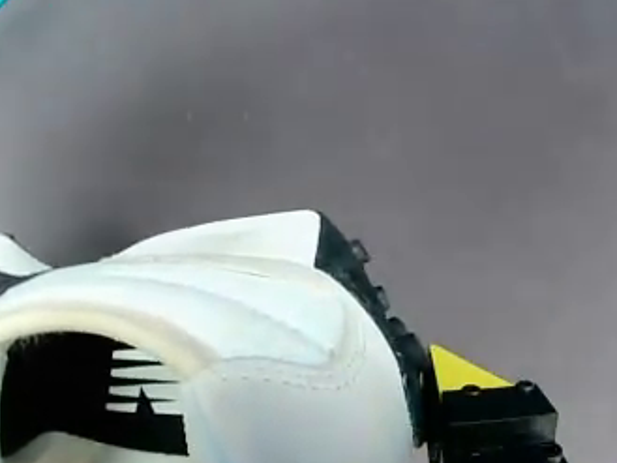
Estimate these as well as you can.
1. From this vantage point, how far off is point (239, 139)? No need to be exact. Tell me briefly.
The picture puts point (239, 139) at a depth of 36 centimetres.
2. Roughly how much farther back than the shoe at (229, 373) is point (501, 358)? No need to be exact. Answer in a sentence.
Taking the shoe at (229, 373) as the reference, point (501, 358) is farther away by 31 centimetres.
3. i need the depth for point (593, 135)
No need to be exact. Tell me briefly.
The camera sees point (593, 135) at a depth of 34 centimetres.
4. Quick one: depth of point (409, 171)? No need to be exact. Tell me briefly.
Point (409, 171) is at a depth of 36 centimetres.
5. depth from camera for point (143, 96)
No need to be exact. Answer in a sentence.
Relative to the camera, point (143, 96) sits at a depth of 36 centimetres.
